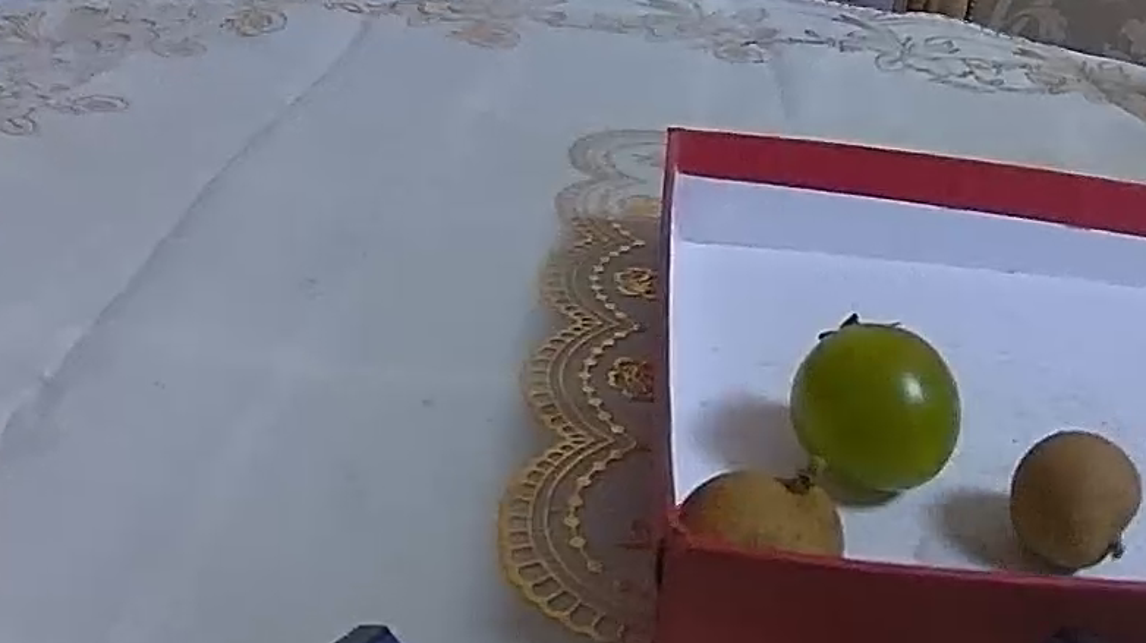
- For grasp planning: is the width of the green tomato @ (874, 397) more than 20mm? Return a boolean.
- True
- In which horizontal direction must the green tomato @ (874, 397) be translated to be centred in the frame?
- Left.
